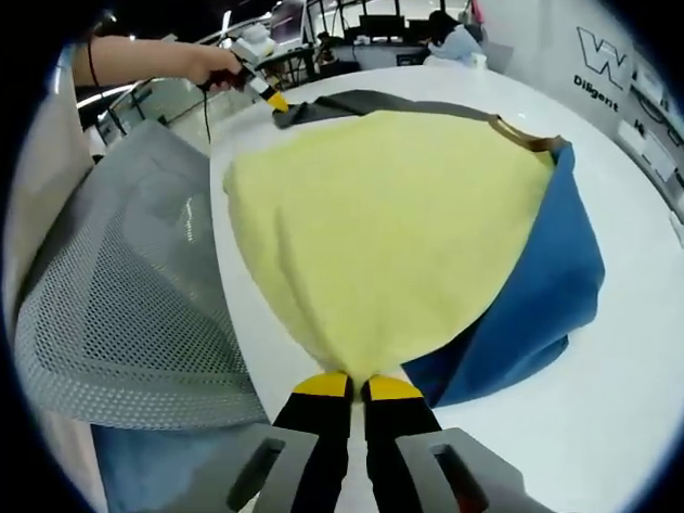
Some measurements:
Q1. the camera and the spot at pixel [437, 380] less than 6 inches apart? Answer yes or no.
A1. Yes.

Q2. the camera and the spot at pixel [328, 294] less than 3 inches apart? Answer yes or no.
A2. No.

Q3. the camera and the spot at pixel [459, 359] less than 10 inches apart? Answer yes or no.
A3. Yes.

Q4. the camera and the spot at pixel [201, 276] less than 10 inches apart? Answer yes or no.
A4. Yes.

Q5. the camera and the spot at pixel [324, 270] less than 3.7 inches apart? Answer yes or no.
A5. No.

Q6. the camera and the spot at pixel [437, 82] less than 6.7 inches apart? Answer yes or no.
A6. No.

